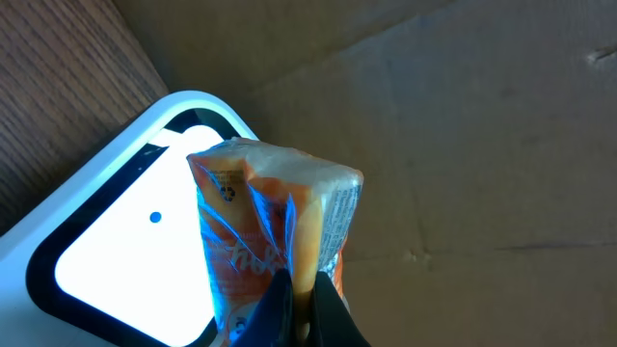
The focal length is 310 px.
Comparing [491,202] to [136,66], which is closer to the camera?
[491,202]

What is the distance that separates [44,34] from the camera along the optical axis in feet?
0.532

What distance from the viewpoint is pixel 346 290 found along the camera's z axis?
26.3 cm

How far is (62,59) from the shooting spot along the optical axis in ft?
0.544

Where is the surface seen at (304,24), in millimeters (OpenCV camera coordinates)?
(-1, -79, 167)

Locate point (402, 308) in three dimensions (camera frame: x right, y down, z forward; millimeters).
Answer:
(76, 108, 245)

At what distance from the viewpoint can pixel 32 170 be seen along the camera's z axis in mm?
146

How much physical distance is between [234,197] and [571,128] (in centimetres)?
15.1

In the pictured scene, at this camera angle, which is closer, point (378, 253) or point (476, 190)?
point (476, 190)

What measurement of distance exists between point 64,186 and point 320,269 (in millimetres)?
81

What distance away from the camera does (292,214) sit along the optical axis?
8.2 cm

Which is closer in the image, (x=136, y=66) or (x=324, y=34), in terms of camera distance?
(x=324, y=34)

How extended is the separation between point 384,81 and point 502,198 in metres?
0.091

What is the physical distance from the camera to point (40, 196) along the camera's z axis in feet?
0.483

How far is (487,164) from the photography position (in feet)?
0.537

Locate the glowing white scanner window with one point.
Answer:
[115, 252]

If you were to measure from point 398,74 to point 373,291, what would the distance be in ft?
0.562

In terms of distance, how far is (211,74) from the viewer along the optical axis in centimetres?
20.6
